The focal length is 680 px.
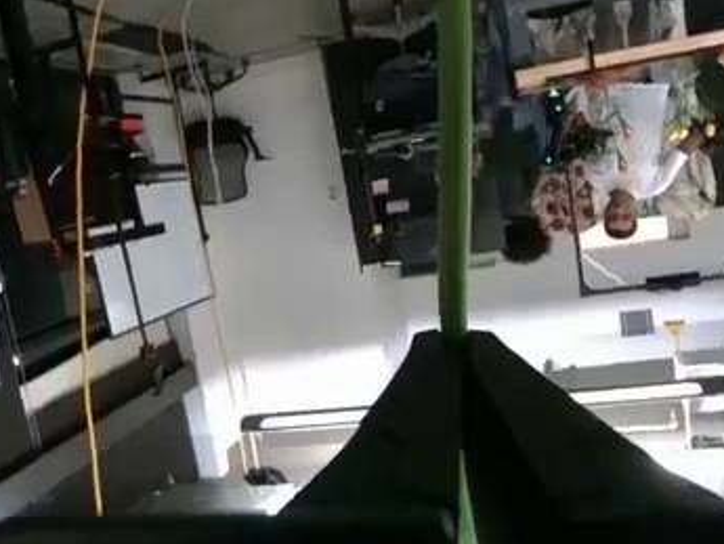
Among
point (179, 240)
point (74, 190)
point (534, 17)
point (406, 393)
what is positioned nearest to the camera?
point (406, 393)

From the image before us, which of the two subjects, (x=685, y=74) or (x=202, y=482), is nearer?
(x=685, y=74)

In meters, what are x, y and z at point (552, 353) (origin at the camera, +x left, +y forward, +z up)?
(-1.156, 4.132, -0.493)

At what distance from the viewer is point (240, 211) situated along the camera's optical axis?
5111mm

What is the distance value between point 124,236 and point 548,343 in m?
2.793

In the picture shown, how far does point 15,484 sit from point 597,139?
3.262 m

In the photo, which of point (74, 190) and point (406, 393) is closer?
point (406, 393)

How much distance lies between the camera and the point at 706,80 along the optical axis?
9.246ft

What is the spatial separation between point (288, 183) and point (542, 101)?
2.378m

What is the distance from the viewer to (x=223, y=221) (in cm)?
513.0

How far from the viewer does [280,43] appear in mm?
4620

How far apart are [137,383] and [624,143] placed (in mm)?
3368

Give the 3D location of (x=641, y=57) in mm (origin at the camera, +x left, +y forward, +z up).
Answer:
(-1051, 2531, 807)

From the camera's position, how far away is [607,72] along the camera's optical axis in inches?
104.94

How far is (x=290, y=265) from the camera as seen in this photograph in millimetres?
5062

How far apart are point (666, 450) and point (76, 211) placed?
3.259m

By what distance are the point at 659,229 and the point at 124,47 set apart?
10.404 feet

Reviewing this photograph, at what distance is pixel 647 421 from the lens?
3.769 meters

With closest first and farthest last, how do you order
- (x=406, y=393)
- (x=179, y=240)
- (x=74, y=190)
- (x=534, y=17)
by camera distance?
(x=406, y=393) → (x=74, y=190) → (x=534, y=17) → (x=179, y=240)

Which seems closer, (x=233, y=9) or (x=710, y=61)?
(x=710, y=61)

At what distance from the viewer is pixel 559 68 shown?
8.536 ft

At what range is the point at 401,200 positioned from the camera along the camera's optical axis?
9.399ft

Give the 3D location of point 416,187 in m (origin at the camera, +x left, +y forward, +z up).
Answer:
(-0.227, 2.847, 0.352)
